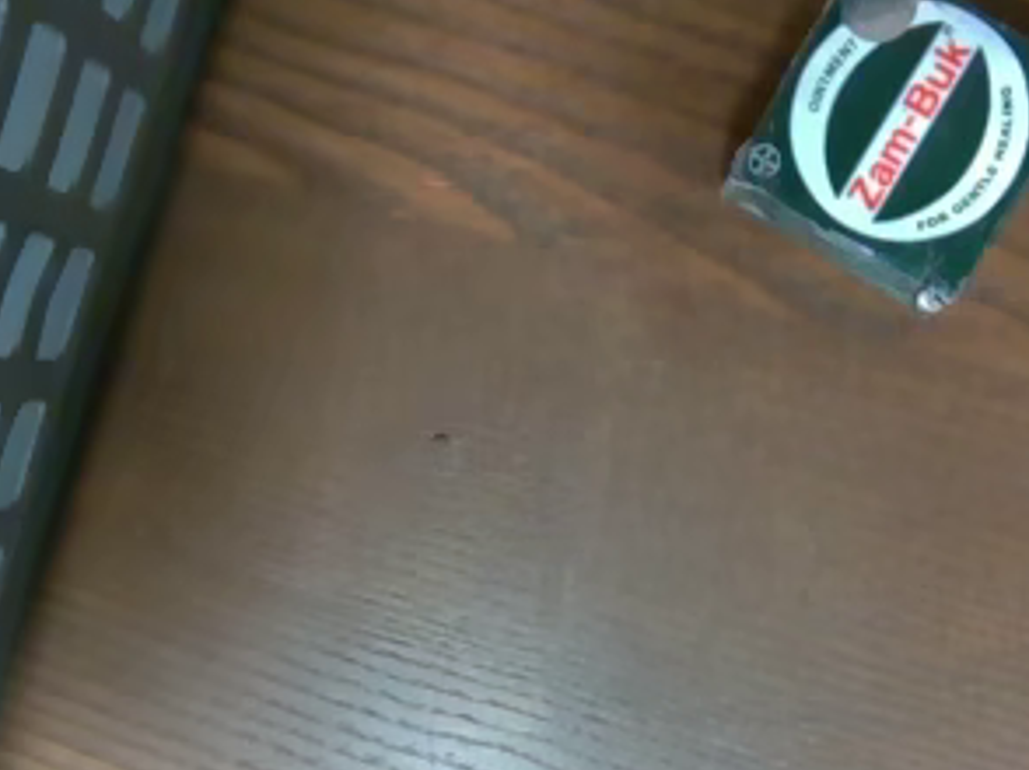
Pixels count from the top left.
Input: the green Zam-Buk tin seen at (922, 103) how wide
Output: 6.0 centimetres
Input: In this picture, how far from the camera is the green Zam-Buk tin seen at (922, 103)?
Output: 26.3 centimetres
